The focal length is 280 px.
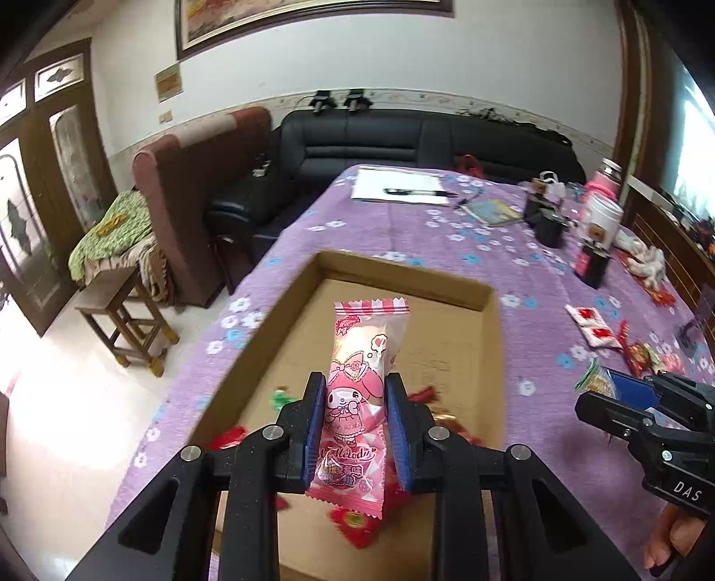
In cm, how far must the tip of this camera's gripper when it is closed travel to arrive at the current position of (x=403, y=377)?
11.4

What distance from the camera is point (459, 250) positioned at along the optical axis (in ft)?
1.227

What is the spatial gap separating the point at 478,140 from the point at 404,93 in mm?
528

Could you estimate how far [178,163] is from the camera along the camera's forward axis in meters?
0.879

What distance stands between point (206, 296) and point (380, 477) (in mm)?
1491

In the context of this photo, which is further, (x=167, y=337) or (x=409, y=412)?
(x=167, y=337)

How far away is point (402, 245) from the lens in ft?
1.245

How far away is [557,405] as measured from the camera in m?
0.200

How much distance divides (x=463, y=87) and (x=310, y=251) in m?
1.579

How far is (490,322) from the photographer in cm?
25.1

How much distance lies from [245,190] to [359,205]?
968 millimetres

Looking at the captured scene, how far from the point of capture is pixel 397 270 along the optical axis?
0.293 metres

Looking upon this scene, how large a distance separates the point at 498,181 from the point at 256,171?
131.0 centimetres

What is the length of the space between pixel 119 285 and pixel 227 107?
1.462m

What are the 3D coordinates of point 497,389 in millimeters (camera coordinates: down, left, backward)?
(64, -114, -190)

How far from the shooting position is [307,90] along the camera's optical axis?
4.262 feet

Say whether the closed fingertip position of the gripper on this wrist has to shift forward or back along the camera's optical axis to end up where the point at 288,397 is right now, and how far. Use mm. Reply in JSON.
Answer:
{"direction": "forward", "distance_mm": 83}

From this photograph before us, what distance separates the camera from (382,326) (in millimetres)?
120

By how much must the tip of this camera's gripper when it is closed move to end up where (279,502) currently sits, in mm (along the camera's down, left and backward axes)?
(105, 53, -26)

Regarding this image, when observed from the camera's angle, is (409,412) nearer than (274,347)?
Yes

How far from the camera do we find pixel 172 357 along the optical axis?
1.162 m

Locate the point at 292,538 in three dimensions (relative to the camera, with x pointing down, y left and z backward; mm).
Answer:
(160, 42, -137)

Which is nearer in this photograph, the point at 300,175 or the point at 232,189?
the point at 232,189

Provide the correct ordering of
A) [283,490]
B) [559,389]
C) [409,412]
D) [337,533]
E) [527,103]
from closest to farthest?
[283,490], [409,412], [337,533], [559,389], [527,103]

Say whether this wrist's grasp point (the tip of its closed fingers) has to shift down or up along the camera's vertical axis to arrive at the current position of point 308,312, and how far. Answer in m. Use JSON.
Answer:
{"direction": "up", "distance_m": 0.030}

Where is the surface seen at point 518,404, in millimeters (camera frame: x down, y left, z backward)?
(88, -151, -208)

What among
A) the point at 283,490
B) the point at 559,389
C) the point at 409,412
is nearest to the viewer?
the point at 283,490
